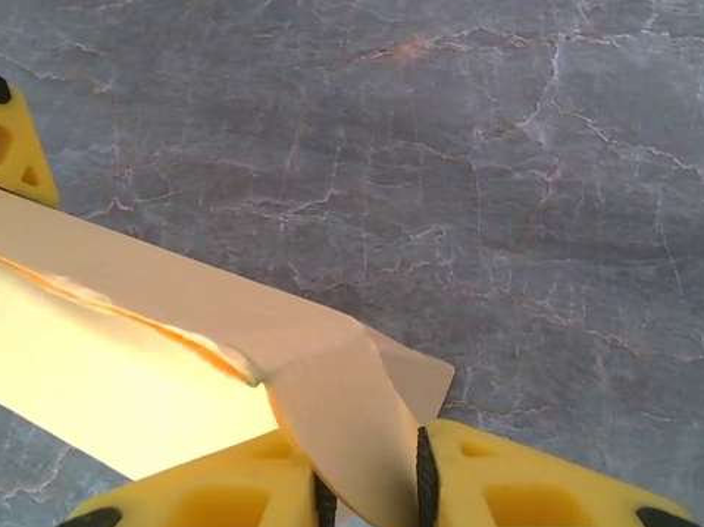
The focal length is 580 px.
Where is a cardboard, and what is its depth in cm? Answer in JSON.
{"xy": [150, 355], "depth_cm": 10.9}
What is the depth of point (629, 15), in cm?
22.8
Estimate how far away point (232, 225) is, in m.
0.244
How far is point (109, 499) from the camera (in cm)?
6.6
